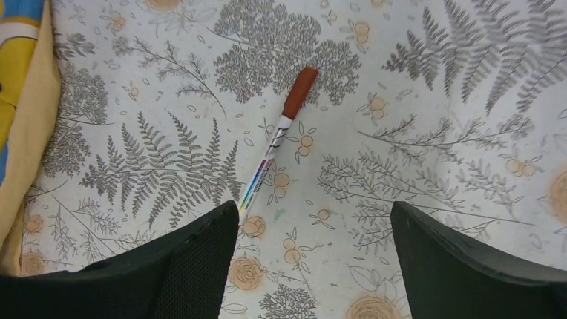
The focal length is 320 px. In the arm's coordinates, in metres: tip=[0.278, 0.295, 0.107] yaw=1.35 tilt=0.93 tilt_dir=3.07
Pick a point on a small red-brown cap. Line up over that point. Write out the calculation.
Small red-brown cap: pixel (306, 76)
Where the gripper would land: (343, 198)
Offset right in the picture ≈ -0.025 m
Offset up in the picture ≈ 0.093 m
Picture right, in the arm's axes = (cos(yaw), sin(yaw)) = (cos(1.35), sin(1.35)) = (0.219, 0.976)
Picture up, in the arm's axes = (-sin(yaw), cos(yaw)) = (-0.976, 0.219)
Move = offset right × picture right + offset up × picture up = -0.025 × (0.219, 0.976) + 0.093 × (-0.976, 0.219) = (-0.096, -0.004) m
Target = tip + move = (0.278, 0.295) + (-0.096, -0.004) = (0.182, 0.291) m
Length of the move = √((-0.096)² + (-0.004)²) = 0.096 m
Lined up before moving (within 0.02 m)? 0.096 ≥ 0.02, so no
